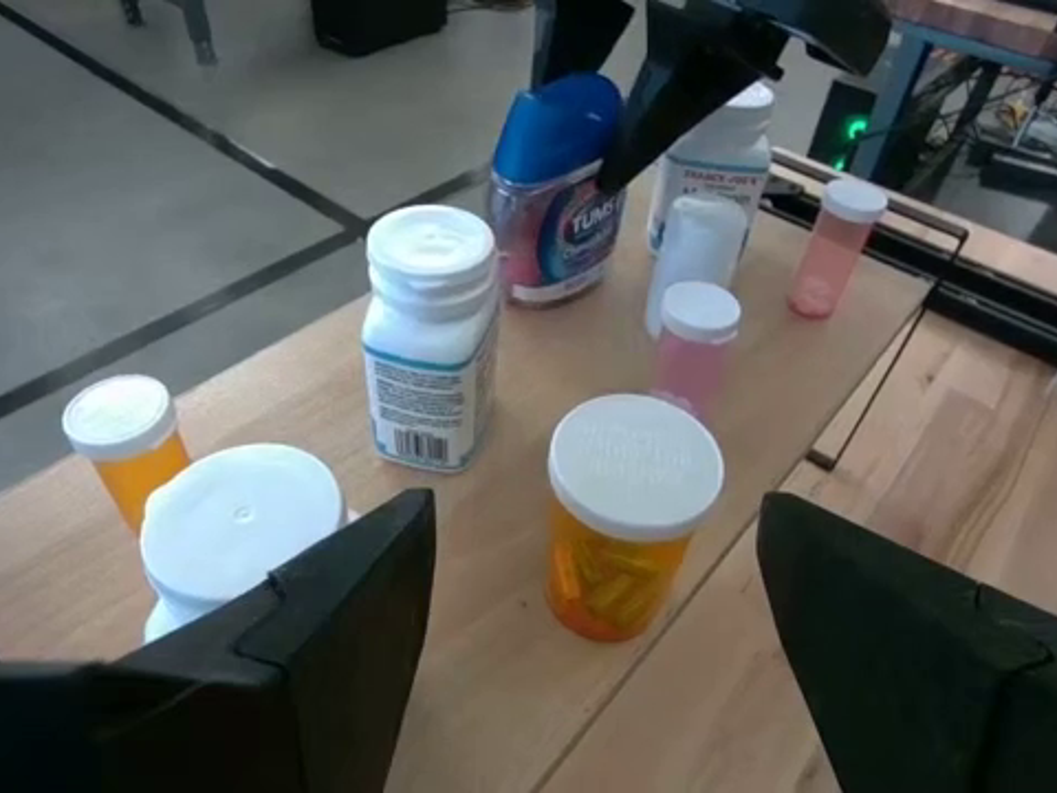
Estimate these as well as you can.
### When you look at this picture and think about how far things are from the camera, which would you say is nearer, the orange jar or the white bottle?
orange jar

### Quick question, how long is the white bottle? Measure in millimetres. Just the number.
92

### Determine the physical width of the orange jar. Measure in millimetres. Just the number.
41

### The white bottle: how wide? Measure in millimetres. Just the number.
40

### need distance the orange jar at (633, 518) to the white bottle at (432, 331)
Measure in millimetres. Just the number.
89

